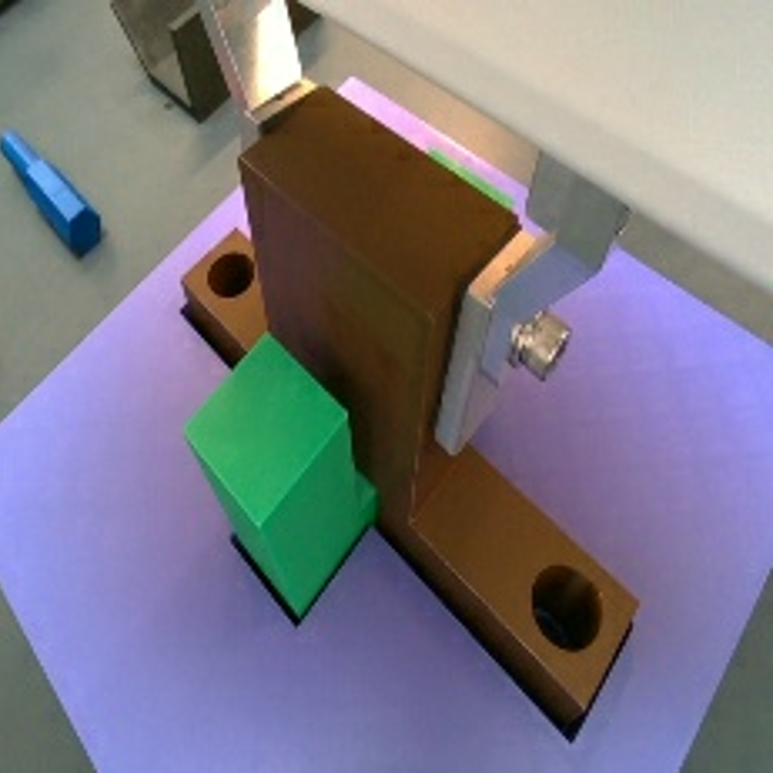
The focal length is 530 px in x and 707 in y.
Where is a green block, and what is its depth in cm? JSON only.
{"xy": [272, 443], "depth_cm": 12.8}
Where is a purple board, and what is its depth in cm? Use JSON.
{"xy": [212, 721], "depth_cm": 15.6}
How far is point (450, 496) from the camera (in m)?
0.18
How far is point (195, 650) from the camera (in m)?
0.16
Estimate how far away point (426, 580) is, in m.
0.18
